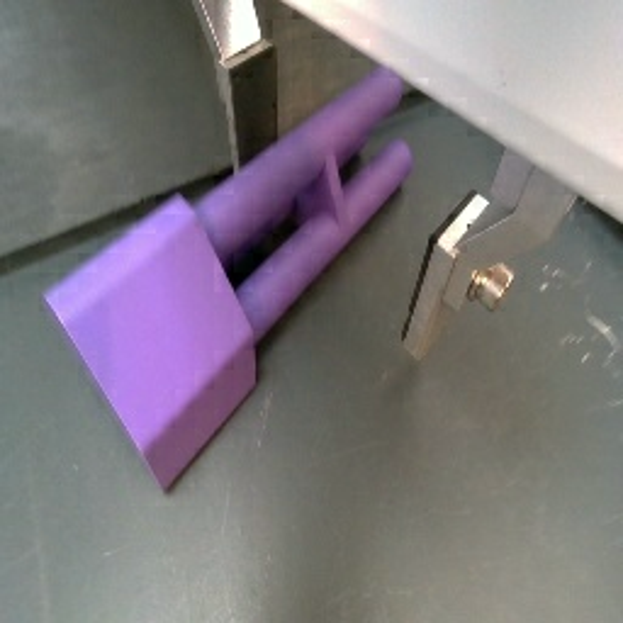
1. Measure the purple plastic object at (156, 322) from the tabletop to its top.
about 5.0 centimeters
